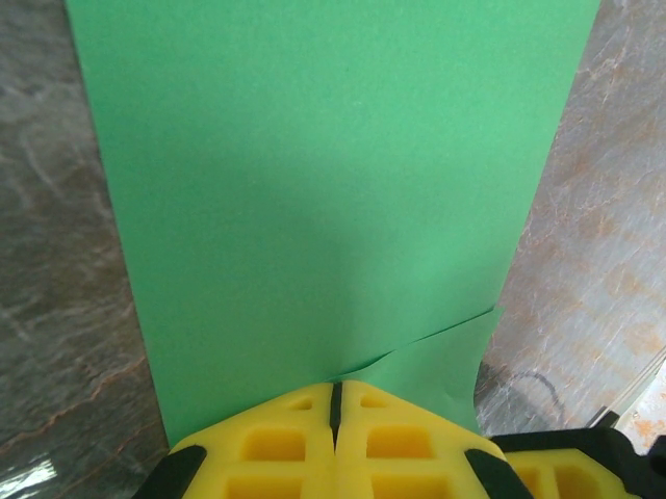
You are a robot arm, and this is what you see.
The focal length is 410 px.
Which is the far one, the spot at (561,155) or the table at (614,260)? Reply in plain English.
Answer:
Checking the spot at (561,155) against the table at (614,260), the farther from the camera turns out to be the table at (614,260).
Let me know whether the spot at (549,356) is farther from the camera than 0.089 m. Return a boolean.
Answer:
true
